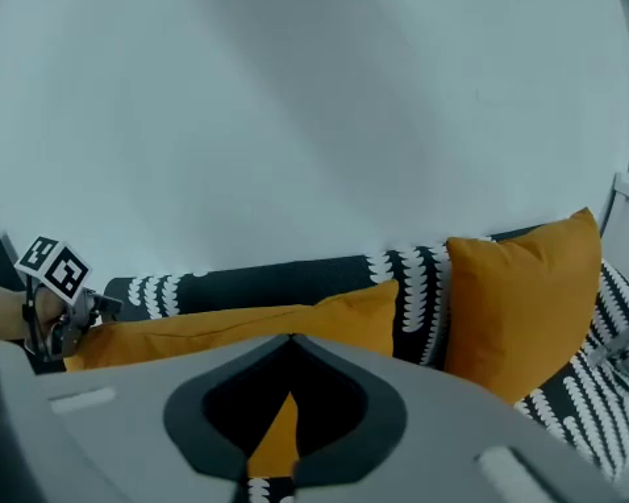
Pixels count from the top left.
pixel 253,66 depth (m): 0.23
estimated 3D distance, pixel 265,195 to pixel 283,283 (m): 0.17
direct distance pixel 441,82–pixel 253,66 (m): 0.31
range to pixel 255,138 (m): 0.29
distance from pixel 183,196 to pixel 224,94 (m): 0.21
